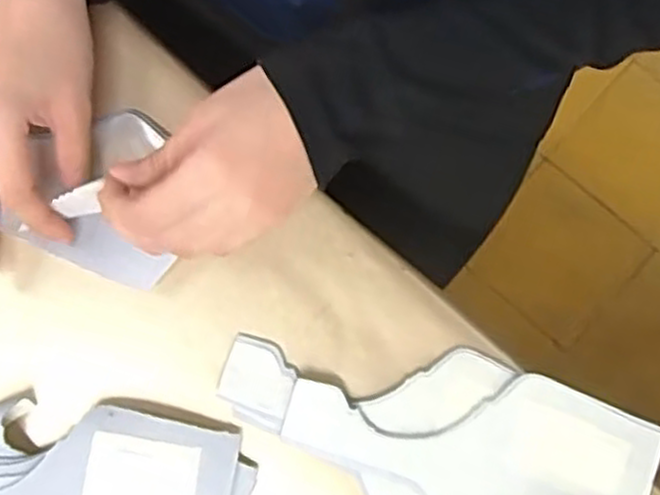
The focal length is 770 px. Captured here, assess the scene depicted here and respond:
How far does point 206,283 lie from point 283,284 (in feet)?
0.136

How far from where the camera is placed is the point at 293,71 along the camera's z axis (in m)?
0.348

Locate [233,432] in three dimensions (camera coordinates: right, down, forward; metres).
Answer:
(-0.051, 0.095, 0.402)

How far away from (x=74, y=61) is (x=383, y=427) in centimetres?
24.5

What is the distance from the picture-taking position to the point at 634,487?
424mm

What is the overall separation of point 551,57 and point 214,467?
25.7 centimetres

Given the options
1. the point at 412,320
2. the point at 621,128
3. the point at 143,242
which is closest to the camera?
the point at 143,242

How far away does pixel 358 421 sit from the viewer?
40.6 cm

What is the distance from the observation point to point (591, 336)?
112.5 centimetres

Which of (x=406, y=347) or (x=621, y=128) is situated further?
(x=621, y=128)

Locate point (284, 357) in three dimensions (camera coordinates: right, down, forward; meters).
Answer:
(-0.025, 0.058, 0.411)

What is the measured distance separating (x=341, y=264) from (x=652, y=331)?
0.844 metres

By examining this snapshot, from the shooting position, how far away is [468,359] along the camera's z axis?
419mm

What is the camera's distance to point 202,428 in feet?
1.298

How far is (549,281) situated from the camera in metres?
1.135

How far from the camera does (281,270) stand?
415 millimetres

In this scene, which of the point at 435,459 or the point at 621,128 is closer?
the point at 435,459

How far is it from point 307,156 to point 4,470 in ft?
0.716

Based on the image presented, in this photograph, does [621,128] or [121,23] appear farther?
[621,128]

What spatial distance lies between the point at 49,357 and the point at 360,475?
17.3 centimetres

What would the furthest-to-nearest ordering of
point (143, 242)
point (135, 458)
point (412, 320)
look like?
1. point (412, 320)
2. point (135, 458)
3. point (143, 242)

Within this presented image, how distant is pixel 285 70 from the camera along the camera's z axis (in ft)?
1.145

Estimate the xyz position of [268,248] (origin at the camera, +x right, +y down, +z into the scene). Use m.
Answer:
(-0.034, 0.000, 0.415)
